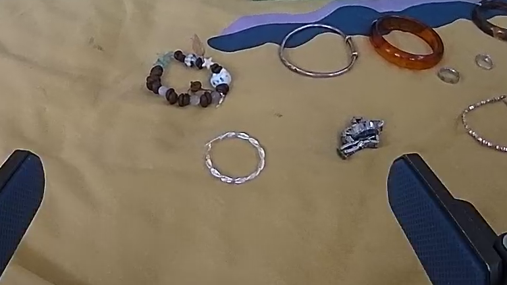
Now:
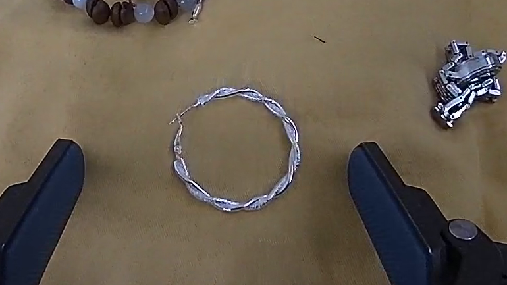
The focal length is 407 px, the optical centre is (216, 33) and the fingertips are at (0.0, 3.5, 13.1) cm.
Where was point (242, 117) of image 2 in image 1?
[238, 145]
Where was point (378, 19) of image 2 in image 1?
[314, 107]
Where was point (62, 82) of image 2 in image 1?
[150, 128]
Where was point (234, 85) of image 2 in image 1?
[235, 132]
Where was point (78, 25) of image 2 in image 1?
[159, 104]
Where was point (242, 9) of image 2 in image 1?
[243, 100]
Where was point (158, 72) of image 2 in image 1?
[200, 126]
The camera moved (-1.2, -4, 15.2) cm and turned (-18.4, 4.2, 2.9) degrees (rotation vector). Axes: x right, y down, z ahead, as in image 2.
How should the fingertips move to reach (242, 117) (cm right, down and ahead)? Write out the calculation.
Same point in image 1: (238, 145)
Lens distortion: small
With the camera's turn undone = (238, 145) rotated by (18.4, -4.2, -2.9) degrees = (210, 11)
Disparity in y = 11 − 117 = -106 px
Pixels from centre = 11 − 33 = -22 px
Depth = (focal length × move down − pixels from centre × move ahead) ÷ disparity = (407 × (-4) − (-22) × 15.2) ÷ (-106) = (-1628 − (-334.4)) ÷ (-106) = -1293.6 ÷ (-106) = 12.2 cm
Right of the camera = (x − centre x) × depth ÷ focal length = (242 − 216) × 12.2 ÷ 407 = 0.8 cm
Down from the camera = (y − centre y) × depth ÷ focal length = (117 − 33) × 12.2 ÷ 407 = 2.5 cm
From the fingertips = (right, down, depth) − fingertips = (0.8, 2.5, 12.2) − (0.0, 3.5, 13.1) = (0.8, -1.0, -0.9) cm
Between the fingers? maybe
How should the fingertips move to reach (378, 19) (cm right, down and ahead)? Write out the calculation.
Same point in image 1: (314, 107)
Lens distortion: small
With the camera's turn undone = (314, 107) rotated by (18.4, -4.2, -2.9) degrees = (283, -29)
Disparity in x = 283 − 378 = -95 px
Pixels from centre = 283 − 216 = 67 px
Depth = (focal length × move right − pixels from centre × move ahead) ÷ disparity = (407 × (-1.2) − 67 × 15.2) ÷ (-95) = (-488.4 − 1018.4) ÷ (-95) = -1506.8 ÷ (-95) = 15.9 cm
Right of the camera ≈ 6.7 cm
Down from the camera ≈ -0.6 cm
From the fingertips = (right, down, depth) − fingertips = (6.7, -0.6, 15.9) − (0.0, 3.5, 13.1) = (6.7, -4.1, 2.8) cm
Between the fingers? no
